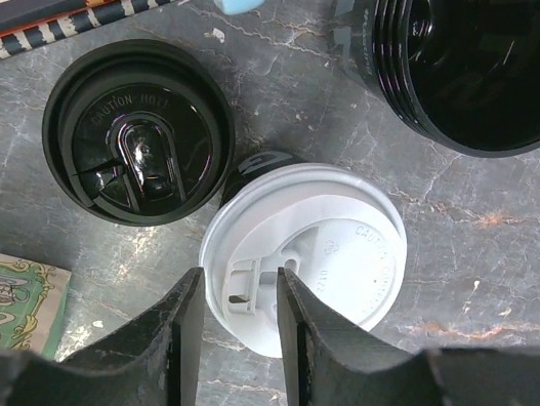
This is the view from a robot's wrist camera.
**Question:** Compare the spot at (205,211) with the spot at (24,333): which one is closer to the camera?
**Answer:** spot at (24,333)

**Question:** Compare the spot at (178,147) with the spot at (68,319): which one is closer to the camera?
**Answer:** spot at (178,147)

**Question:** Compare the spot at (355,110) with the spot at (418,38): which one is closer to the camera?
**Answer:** spot at (418,38)

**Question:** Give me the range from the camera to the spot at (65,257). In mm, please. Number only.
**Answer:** 246

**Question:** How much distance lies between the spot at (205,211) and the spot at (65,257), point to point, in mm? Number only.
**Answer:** 94

